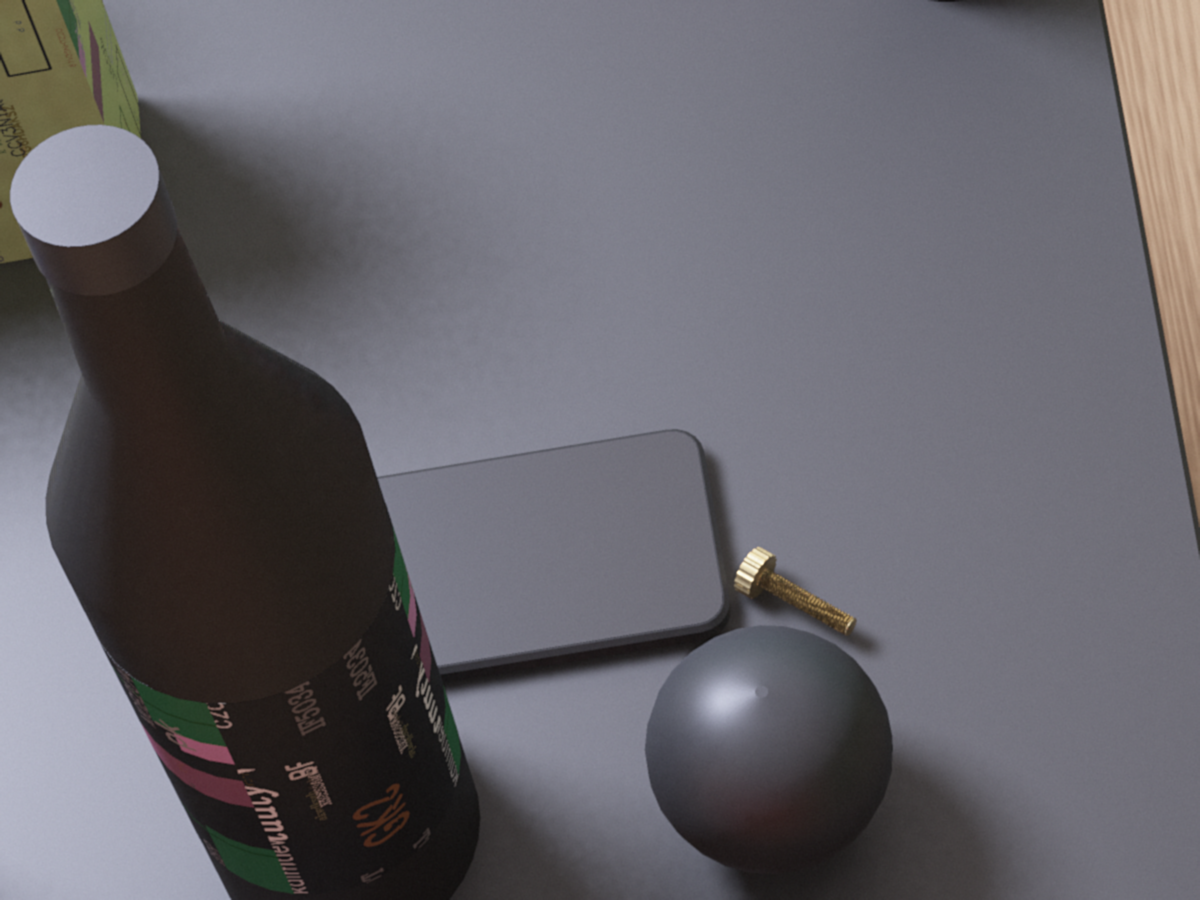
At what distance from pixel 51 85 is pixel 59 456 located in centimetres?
25.1

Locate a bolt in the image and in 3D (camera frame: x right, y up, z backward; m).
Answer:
[766,578], at (0.048, -0.037, -0.878)

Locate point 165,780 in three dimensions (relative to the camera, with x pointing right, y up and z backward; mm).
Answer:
(-124, -95, -874)

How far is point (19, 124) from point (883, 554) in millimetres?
290

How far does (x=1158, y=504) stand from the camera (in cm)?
88.8

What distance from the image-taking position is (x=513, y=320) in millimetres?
946

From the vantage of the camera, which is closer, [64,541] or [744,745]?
[64,541]

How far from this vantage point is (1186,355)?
1.801m

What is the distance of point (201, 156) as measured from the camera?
3.260 feet

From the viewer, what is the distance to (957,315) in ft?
3.052

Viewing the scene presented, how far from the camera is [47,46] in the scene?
895 millimetres

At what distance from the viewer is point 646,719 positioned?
868 millimetres

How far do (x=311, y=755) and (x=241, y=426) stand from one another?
113 millimetres

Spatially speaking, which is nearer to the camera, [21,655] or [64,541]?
[64,541]

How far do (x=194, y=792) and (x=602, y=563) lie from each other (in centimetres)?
16.5

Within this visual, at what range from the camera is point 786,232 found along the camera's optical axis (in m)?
0.953

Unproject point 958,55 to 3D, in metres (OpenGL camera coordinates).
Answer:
(0.116, 0.127, -0.983)

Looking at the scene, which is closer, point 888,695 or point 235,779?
point 235,779
